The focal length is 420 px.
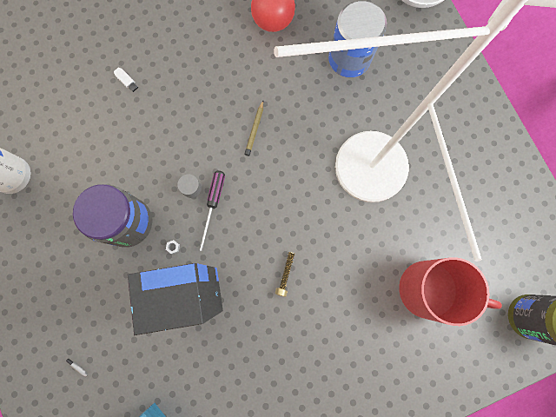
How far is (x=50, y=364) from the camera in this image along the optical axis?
651mm

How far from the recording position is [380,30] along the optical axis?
632 millimetres

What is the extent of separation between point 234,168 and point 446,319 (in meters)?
0.40

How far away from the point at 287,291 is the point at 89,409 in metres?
0.35

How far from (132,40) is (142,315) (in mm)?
510

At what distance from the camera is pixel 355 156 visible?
69.9 cm

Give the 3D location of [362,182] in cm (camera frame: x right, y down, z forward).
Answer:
(13.8, -4.3, 69.2)

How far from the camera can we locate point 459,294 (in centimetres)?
66.2

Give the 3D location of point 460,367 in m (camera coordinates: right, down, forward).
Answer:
(0.282, 0.246, 0.660)

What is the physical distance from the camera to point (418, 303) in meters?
0.60

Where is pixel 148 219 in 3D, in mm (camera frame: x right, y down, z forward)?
(-205, 17, 666)

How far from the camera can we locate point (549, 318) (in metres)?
0.57

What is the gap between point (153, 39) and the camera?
74.4 cm

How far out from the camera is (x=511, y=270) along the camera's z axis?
68.6 centimetres

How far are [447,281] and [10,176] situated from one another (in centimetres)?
70.8

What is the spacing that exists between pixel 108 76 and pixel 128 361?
1.579 ft

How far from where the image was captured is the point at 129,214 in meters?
0.58

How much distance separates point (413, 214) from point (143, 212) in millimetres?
431
